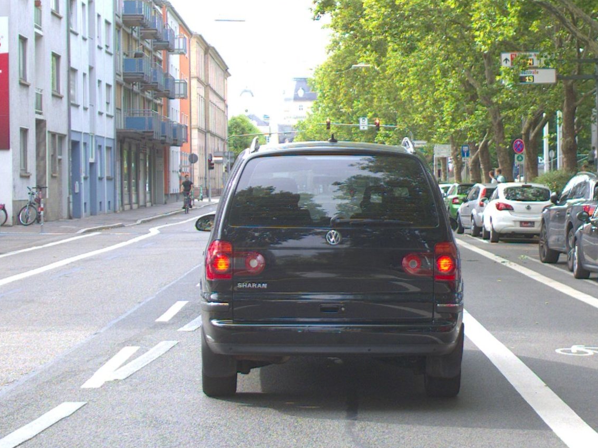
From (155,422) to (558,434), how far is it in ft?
8.01

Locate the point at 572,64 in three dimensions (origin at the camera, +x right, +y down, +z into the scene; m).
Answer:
(9.00, -5.21, 59.08)

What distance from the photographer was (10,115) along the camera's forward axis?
180ft

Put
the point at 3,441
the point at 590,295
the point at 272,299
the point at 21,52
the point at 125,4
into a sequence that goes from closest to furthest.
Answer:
the point at 3,441, the point at 272,299, the point at 590,295, the point at 21,52, the point at 125,4

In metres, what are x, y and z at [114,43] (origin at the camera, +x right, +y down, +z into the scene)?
(-7.78, -7.55, 75.87)

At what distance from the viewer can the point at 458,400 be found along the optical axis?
454 inches

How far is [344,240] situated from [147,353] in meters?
4.48

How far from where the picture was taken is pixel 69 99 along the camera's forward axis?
207 feet

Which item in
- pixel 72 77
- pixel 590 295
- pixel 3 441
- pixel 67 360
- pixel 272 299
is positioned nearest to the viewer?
pixel 3 441

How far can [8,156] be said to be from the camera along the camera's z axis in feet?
181

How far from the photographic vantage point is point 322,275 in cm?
1101

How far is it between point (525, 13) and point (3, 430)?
1992 inches

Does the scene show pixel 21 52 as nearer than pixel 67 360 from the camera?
No

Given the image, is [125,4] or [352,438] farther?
[125,4]

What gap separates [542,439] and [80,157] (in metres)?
57.5

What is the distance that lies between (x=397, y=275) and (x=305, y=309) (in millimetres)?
604

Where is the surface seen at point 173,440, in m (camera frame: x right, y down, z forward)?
(-0.72, 1.25, 10.43)

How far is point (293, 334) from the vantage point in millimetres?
11057

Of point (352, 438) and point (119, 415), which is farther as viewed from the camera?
point (119, 415)

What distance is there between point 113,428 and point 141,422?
334 millimetres

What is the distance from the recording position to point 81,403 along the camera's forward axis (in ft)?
38.4

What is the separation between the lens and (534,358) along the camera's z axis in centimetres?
1483

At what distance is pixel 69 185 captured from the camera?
207ft
